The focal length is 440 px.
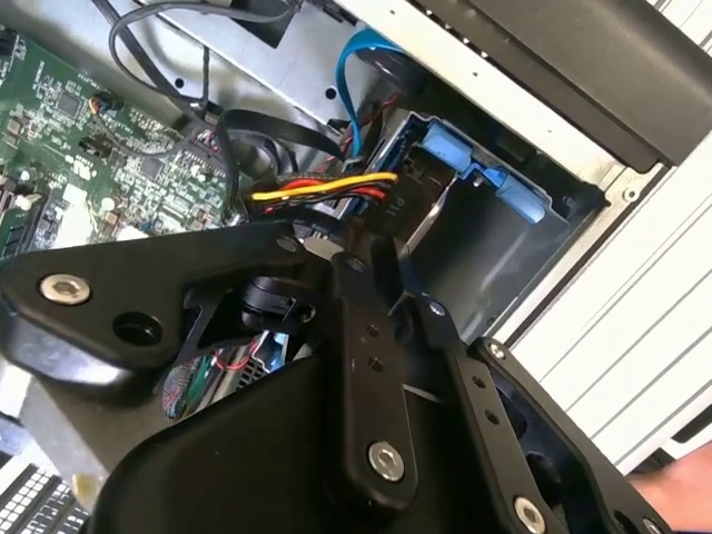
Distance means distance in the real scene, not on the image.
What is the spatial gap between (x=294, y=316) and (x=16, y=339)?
0.057 m

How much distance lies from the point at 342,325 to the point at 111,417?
0.142 feet

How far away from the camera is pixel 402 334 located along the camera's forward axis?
11.4 centimetres

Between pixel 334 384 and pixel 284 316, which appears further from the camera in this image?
pixel 284 316

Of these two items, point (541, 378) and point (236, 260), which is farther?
point (541, 378)

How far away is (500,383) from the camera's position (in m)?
0.106

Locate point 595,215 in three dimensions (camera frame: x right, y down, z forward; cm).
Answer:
(7.8, -1.7, 14.1)

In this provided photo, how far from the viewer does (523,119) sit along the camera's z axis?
0.418ft

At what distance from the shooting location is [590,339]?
0.350 metres

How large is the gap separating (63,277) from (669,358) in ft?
1.384

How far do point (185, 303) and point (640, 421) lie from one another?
42.8 centimetres

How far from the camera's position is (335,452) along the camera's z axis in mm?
64

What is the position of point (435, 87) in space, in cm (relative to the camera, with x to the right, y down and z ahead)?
(2.7, -6.0, 14.6)

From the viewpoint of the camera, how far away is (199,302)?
8.7 cm

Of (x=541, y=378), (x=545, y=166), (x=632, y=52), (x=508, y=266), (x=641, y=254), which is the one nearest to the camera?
(x=632, y=52)

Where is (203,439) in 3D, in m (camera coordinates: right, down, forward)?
(-0.022, 0.025, 0.062)

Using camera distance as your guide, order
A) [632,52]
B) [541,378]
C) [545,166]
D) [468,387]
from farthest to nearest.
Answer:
1. [541,378]
2. [545,166]
3. [632,52]
4. [468,387]

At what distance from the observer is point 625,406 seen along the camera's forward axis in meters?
0.373

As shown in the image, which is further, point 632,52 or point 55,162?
point 55,162

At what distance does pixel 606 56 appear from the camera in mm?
122

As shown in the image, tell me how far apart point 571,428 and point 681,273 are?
0.304 meters

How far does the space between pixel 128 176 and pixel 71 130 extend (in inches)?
1.69

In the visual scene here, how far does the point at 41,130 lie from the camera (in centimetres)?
27.7
